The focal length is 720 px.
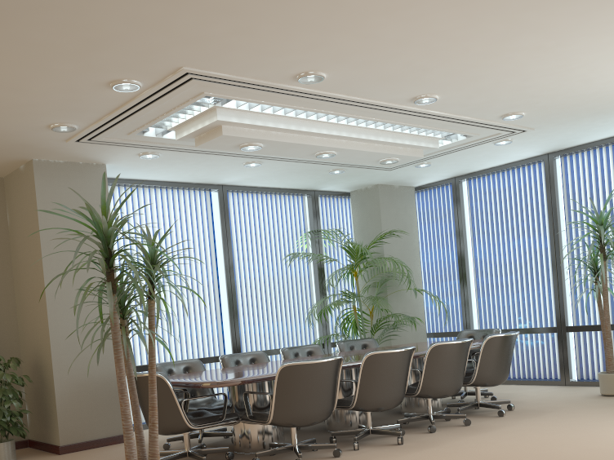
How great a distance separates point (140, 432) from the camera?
3.88 m

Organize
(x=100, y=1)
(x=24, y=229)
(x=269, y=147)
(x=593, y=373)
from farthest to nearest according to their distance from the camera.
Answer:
(x=593, y=373) → (x=24, y=229) → (x=269, y=147) → (x=100, y=1)

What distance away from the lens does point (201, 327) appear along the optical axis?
9382 mm

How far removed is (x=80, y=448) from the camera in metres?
7.27

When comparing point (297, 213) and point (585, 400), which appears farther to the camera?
point (297, 213)

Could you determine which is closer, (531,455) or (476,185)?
(531,455)

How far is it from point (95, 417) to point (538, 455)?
4572 mm

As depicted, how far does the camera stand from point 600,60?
237 inches

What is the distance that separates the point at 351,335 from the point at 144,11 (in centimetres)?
670

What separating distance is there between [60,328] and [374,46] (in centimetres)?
434

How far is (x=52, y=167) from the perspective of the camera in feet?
25.0

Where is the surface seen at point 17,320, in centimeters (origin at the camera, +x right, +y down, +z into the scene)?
(-325, 101, 803)

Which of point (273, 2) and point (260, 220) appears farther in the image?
point (260, 220)

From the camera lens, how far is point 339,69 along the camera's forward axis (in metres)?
5.68

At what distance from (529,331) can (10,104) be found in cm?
701

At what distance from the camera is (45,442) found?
749 centimetres

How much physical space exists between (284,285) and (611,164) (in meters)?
4.53

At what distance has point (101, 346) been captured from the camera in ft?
12.4

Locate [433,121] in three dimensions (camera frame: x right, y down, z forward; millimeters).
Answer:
(1258, -1061, 7414)

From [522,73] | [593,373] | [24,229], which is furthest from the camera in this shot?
[593,373]

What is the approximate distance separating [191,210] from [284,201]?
162 centimetres

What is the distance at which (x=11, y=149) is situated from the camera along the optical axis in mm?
7094

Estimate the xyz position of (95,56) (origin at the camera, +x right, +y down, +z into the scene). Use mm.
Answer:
(-1404, -1134, 4993)
